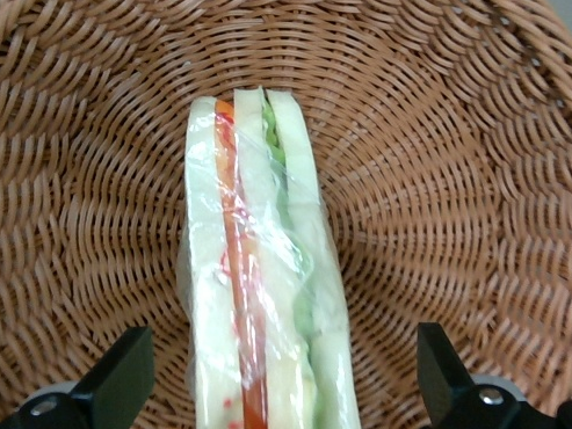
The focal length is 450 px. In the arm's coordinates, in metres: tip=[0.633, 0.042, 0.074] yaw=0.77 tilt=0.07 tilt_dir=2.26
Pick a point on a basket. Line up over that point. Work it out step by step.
Basket: pixel (465, 139)
Spot straight below the gripper: (282, 310)
Gap right in the picture ≈ 0.087 m
Gap up in the picture ≈ 0.059 m
Picture right, in the arm's axes = (cos(yaw), sin(yaw)) = (cos(0.77), sin(0.77)) = (0.718, 0.696)
Picture up, in the arm's axes = (-sin(yaw), cos(yaw)) = (-0.696, 0.718)
Move = gap right × picture right + gap up × picture up = 0.087 × (0.718, 0.696) + 0.059 × (-0.696, 0.718) = (0.021, 0.103) m
Target = tip + move = (0.633, 0.042) + (0.021, 0.103) = (0.654, 0.145) m
Length of the move = √(0.021² + 0.103²) = 0.105 m
Lined up already (within 0.02 m)? 0.105 ≥ 0.02, so no
